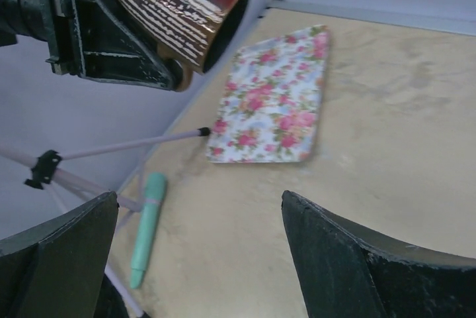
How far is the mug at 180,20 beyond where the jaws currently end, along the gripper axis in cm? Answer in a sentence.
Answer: Ignoring sideways offset, the mug at 180,20 is ahead of the fingertips along the gripper's axis by 11.8 centimeters.
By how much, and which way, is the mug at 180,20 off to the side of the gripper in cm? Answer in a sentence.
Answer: The left/right gap between the gripper fingers and the mug at 180,20 measures 1.2 centimeters left.
